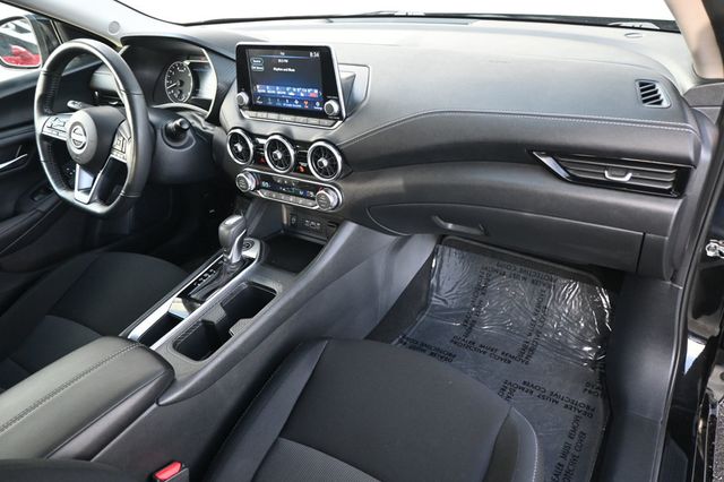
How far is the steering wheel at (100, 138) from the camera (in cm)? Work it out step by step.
Edge pixels: (75, 39), (109, 214)
Physical size ≈ 37.4 cm
Size in the image = √((109 − 75)² + (214 − 39)²) = 178 px
Focal length ≈ 500 px
Depth = focal length × physical size / size in the image = 500 × 37.4 / 178 = 105.1 cm
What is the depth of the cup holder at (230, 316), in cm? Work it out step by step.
Edge pixels: (183, 355), (264, 286)
Physical size ≈ 19.3 cm
Size in the image = √((264 − 183)² + (355 − 286)²) = 106 px
Depth = focal length × physical size / size in the image = 500 × 19.3 / 106 = 91.0 cm
